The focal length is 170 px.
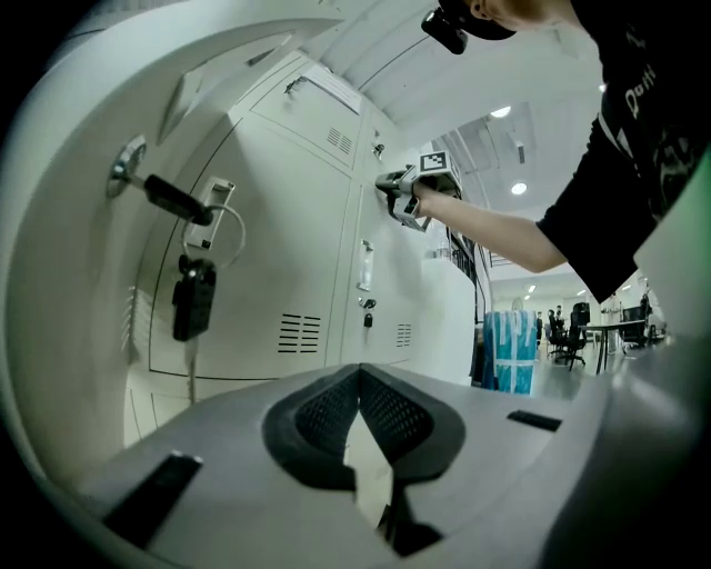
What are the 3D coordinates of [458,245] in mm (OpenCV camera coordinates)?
(2362, -866, 3455)

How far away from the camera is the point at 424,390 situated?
0.237 ft

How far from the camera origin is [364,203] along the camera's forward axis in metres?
0.381

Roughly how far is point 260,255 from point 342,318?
18.1cm

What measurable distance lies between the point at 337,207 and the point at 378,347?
0.320 m

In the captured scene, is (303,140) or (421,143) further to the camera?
(421,143)

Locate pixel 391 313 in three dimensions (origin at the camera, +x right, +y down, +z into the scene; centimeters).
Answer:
(9.0, 7.8, 40.9)

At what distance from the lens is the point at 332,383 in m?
0.082

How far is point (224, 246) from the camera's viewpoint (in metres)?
0.192

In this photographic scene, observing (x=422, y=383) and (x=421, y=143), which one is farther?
(x=421, y=143)

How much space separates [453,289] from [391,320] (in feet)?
1.055

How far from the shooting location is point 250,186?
215mm

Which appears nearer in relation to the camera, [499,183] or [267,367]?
[267,367]

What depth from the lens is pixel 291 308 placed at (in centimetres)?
25.0

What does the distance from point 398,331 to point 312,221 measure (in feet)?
1.096

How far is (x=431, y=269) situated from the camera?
0.517 meters

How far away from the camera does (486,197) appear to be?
169.10 inches

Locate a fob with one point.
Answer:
(190, 299)
